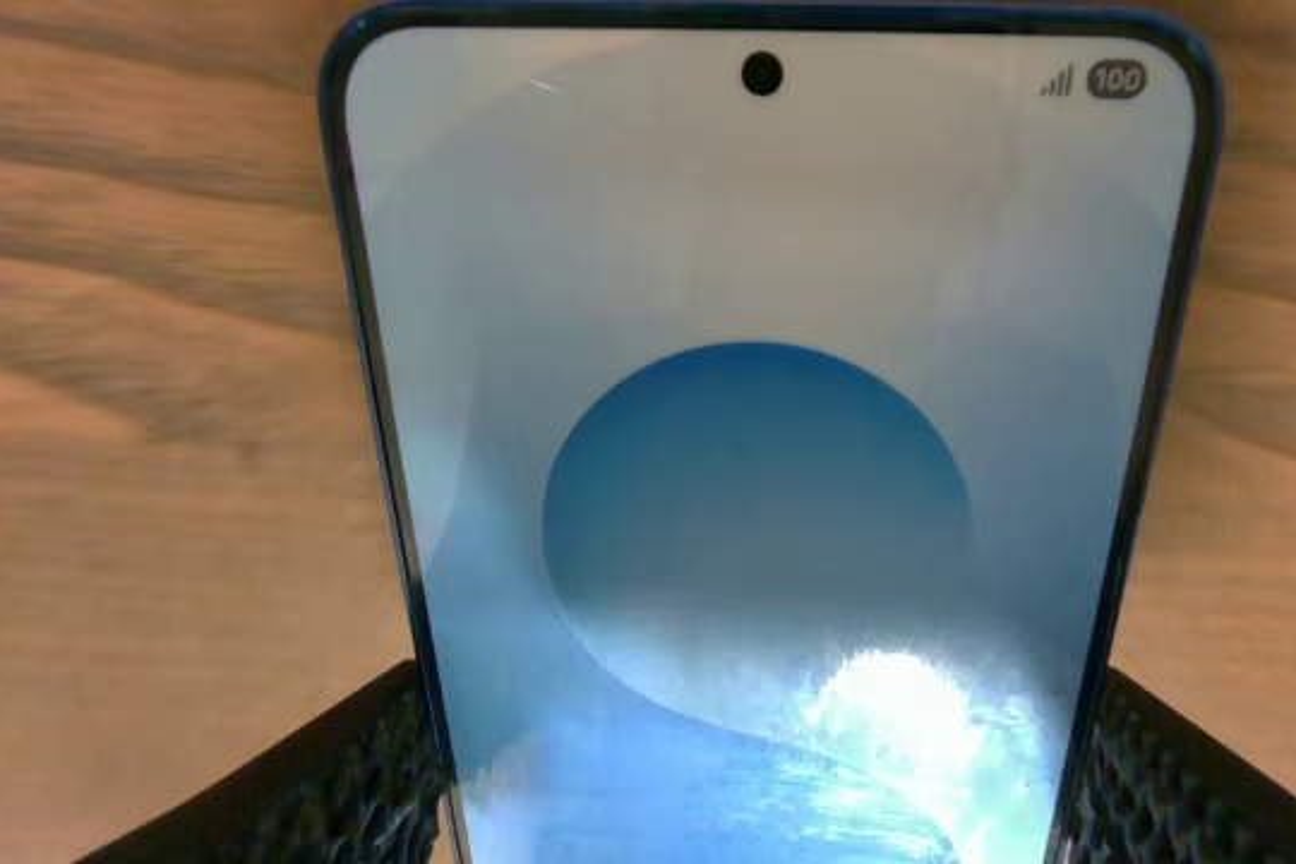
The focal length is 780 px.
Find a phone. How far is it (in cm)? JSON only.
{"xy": [774, 243], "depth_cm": 7.2}
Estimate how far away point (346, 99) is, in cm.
6.8
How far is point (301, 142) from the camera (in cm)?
8.6
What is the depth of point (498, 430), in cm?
7.9
